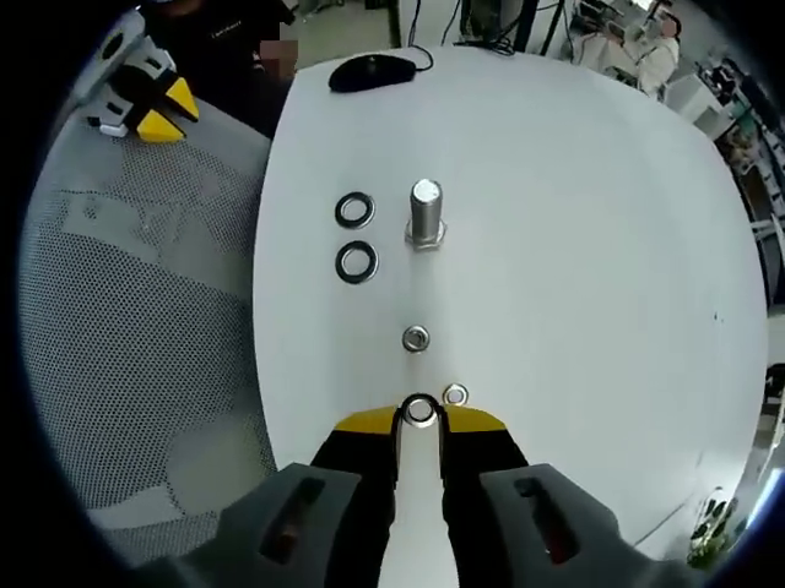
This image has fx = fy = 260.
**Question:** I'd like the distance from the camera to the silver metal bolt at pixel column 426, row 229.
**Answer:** 6.9 in.

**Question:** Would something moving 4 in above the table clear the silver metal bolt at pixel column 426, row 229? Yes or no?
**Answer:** Yes.

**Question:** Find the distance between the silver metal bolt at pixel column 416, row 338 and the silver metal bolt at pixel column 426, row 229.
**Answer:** 3.1 in.

